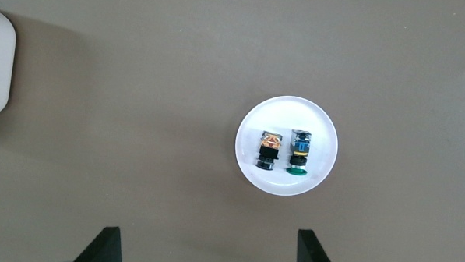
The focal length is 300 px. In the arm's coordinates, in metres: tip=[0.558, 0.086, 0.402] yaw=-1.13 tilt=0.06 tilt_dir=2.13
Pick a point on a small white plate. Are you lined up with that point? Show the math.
Small white plate: at (285, 115)
Where the gripper would land: (236, 133)
Offset right in the image ≈ 0.091 m
Offset up in the image ≈ 0.030 m
Image right, in the arm's axes = (cos(yaw), sin(yaw)) = (cos(-1.13), sin(-1.13)) = (0.427, -0.904)
Image up, in the arm's axes = (-sin(yaw), cos(yaw)) = (0.904, 0.427)
Move = offset right × image right + offset up × image up = 0.091 × (0.427, -0.904) + 0.030 × (0.904, 0.427) = (0.066, -0.069) m
Target = tip + move = (0.558, 0.086) + (0.066, -0.069) = (0.624, 0.017) m
Length of the move = √(0.066² + (-0.069)²) = 0.095 m
Lined up (within 0.02 m)? 0.095 ≥ 0.02, so no
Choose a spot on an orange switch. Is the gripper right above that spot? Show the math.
Orange switch: at (269, 150)
Where the gripper would land: (236, 133)
Offset right in the image ≈ 0.059 m
Offset up in the image ≈ -0.029 m
Image right, in the arm's axes = (cos(yaw), sin(yaw)) = (cos(-1.13), sin(-1.13)) = (0.427, -0.904)
Image up, in the arm's axes = (-sin(yaw), cos(yaw)) = (0.904, 0.427)
Move = offset right × image right + offset up × image up = 0.059 × (0.427, -0.904) + (-0.029) × (0.904, 0.427) = (-0.001, -0.066) m
Target = tip + move = (0.558, 0.086) + (-0.001, -0.066) = (0.557, 0.020) m
Length of the move = √((-0.001)² + (-0.066)²) = 0.066 m
Lined up (within 0.02 m)? 0.066 ≥ 0.02, so no
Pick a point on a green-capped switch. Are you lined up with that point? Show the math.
Green-capped switch: at (298, 151)
Where the gripper would land: (236, 133)
Offset right in the image ≈ 0.110 m
Offset up in the image ≈ -0.031 m
Image right, in the arm's axes = (cos(yaw), sin(yaw)) = (cos(-1.13), sin(-1.13)) = (0.427, -0.904)
Image up, in the arm's axes = (-sin(yaw), cos(yaw)) = (0.904, 0.427)
Move = offset right × image right + offset up × image up = 0.110 × (0.427, -0.904) + (-0.031) × (0.904, 0.427) = (0.019, -0.113) m
Target = tip + move = (0.558, 0.086) + (0.019, -0.113) = (0.577, -0.027) m
Length of the move = √(0.019² + (-0.113)²) = 0.115 m
Lined up (within 0.02 m)? 0.115 ≥ 0.02, so no
